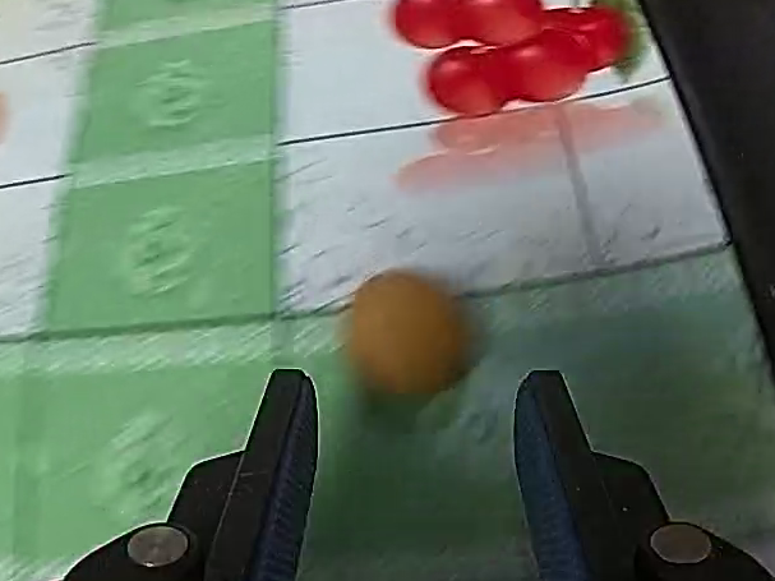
To pick up the brown ball @ (406, 330), how wide is it across? Reply in plain English. The brown ball @ (406, 330): about 2.4 cm.
Let me know the depth of the brown ball @ (406, 330). Reply in plain English. Somewhere near 15.1 cm.
